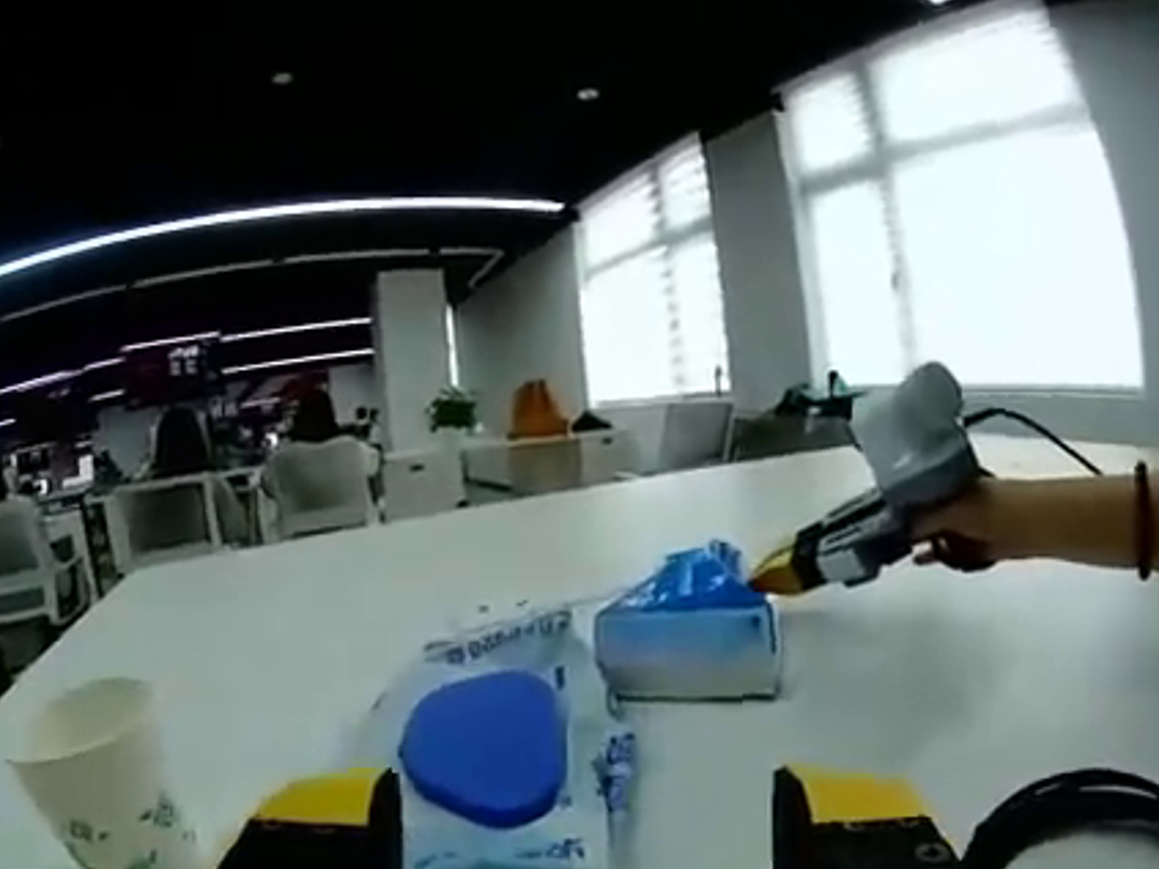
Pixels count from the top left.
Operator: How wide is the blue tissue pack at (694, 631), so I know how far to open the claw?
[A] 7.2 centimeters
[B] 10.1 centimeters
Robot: [B] 10.1 centimeters
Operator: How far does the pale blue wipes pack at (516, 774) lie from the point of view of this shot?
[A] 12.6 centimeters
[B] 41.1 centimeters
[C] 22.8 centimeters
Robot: [C] 22.8 centimeters
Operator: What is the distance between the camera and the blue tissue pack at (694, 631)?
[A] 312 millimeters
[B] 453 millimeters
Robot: [A] 312 millimeters
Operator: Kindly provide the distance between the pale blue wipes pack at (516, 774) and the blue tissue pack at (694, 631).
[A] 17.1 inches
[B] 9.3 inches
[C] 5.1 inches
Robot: [C] 5.1 inches
